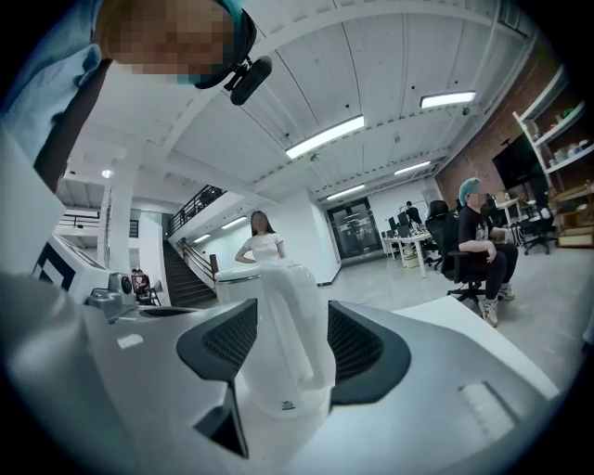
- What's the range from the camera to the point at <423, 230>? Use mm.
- about 2124 millimetres
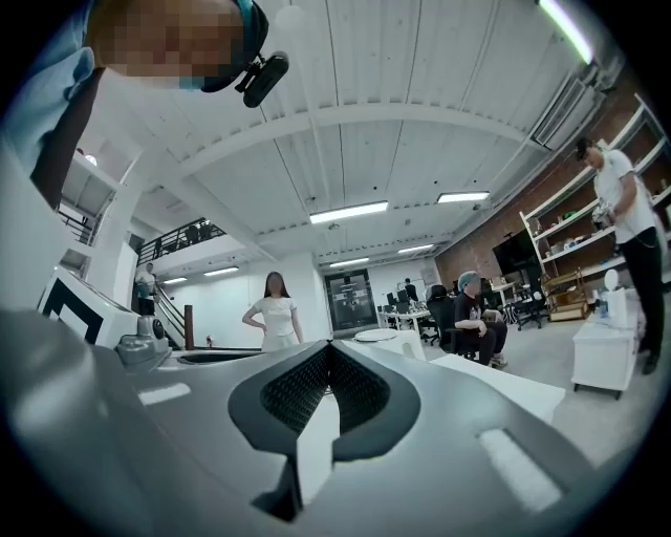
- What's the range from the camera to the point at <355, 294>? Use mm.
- about 5088 millimetres
